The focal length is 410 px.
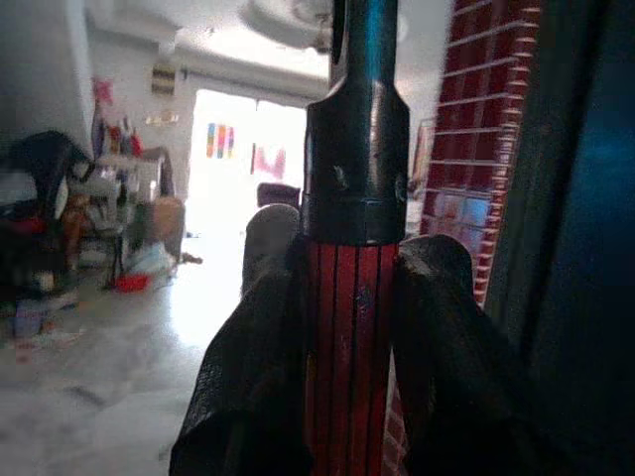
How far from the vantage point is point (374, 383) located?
0.290 ft

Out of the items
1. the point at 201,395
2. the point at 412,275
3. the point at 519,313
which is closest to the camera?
the point at 201,395

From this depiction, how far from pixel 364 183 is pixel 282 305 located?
0.029 metres

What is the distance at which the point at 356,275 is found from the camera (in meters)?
0.083

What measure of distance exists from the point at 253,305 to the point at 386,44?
57 mm

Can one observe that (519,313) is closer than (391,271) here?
No

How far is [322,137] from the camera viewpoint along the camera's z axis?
0.081 meters

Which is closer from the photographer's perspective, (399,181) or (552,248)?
(399,181)

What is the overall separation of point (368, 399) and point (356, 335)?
0.051 ft

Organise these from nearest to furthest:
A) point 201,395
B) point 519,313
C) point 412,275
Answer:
point 201,395
point 412,275
point 519,313

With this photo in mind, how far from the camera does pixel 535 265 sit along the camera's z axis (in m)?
0.635

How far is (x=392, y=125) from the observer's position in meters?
0.081

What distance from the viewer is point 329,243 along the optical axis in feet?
0.273

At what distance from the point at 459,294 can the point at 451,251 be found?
24 millimetres

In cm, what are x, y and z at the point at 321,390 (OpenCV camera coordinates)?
(0.0, 3.4, 8.9)

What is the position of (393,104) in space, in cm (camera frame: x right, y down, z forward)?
(1.4, -2.6, 8.0)

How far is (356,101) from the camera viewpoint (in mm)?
78

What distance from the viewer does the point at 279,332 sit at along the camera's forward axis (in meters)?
0.068

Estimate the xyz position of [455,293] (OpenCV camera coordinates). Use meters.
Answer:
(0.024, 0.010, 0.073)

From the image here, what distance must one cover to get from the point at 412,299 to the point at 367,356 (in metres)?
0.018

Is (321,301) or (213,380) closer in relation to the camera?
(213,380)

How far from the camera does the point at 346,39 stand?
0.262 feet

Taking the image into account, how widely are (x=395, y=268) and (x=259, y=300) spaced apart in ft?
0.100
